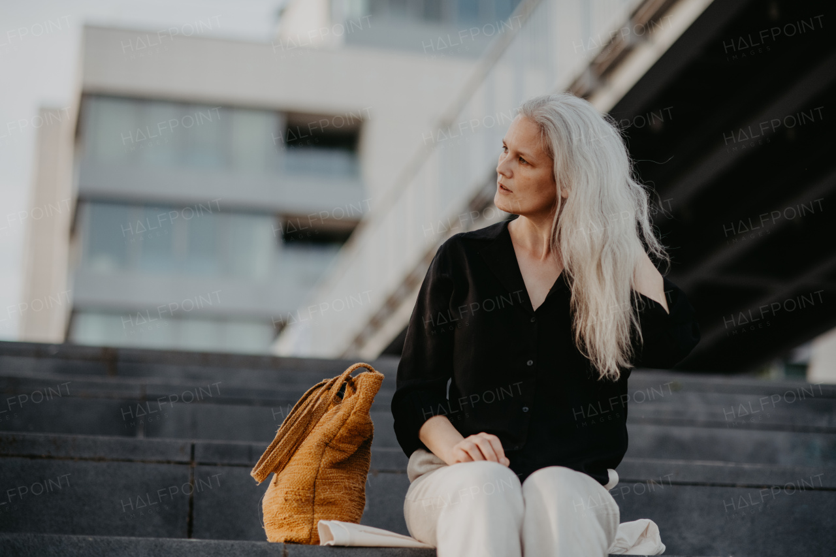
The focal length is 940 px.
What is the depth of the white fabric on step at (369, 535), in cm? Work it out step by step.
Opposite edges: (319, 540), (433, 546)
Real span ≈ 33.0 cm
Apparent span = sqrt((433 - 319)^2 + (546 - 540)^2) = 114 px
Depth = focal length * real span / apparent span = 940 * 33.0 / 114 = 272.1 cm
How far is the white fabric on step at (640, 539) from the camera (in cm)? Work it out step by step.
Opposite edges: (608, 549), (665, 548)
Real span ≈ 17.9 cm
Apparent span = sqrt((665 - 608)^2 + (549 - 548)^2) = 57 px
Depth = focal length * real span / apparent span = 940 * 17.9 / 57 = 295.2 cm
